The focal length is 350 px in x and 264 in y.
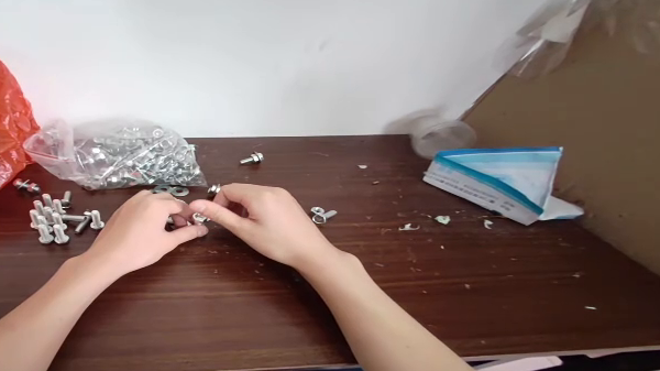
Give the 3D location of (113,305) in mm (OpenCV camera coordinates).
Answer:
(-153, 124, 230)

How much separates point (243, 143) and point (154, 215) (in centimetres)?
28.7

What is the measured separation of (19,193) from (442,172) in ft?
1.625

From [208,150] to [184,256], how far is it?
0.236 meters

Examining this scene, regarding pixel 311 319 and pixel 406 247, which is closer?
pixel 311 319

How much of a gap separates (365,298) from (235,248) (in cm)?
11.9

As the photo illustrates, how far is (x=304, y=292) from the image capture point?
317mm

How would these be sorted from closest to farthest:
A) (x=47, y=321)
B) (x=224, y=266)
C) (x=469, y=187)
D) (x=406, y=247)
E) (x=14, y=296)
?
(x=47, y=321), (x=14, y=296), (x=224, y=266), (x=406, y=247), (x=469, y=187)

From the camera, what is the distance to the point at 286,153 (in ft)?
1.734

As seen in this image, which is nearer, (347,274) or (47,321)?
(47,321)

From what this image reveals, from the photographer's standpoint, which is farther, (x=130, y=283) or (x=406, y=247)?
(x=406, y=247)

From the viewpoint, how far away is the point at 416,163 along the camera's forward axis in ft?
1.938

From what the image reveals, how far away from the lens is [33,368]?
151 millimetres

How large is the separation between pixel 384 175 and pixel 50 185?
0.416 metres

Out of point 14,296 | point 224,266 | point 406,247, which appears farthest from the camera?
point 406,247

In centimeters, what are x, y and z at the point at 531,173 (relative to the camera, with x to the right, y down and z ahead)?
(18.6, -1.1, 51.0)

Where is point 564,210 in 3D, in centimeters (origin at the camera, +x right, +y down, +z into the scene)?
(22.9, 4.2, 54.7)

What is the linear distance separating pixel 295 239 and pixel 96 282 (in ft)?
0.518

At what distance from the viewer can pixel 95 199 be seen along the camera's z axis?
1.101ft

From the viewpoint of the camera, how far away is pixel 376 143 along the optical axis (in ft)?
2.035

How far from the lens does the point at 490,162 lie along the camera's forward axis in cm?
51.6

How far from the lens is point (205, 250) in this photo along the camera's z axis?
318 millimetres

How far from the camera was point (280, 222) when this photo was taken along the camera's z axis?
292 mm
